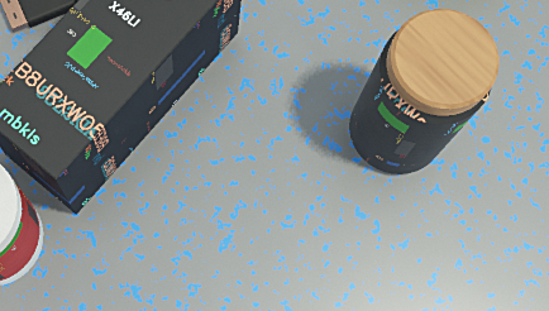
Give me the depth of the spot at pixel x=285, y=36. Reply in plain English.
Answer:
It's 634 millimetres away.
What's the distance to the jar at x=423, y=90 from the camera position? Reply in plain English.
Answer:
490 millimetres.
The spot at pixel x=117, y=108 is how far from the camera? Reply in plain English.
Answer:
I'd say 515 millimetres.
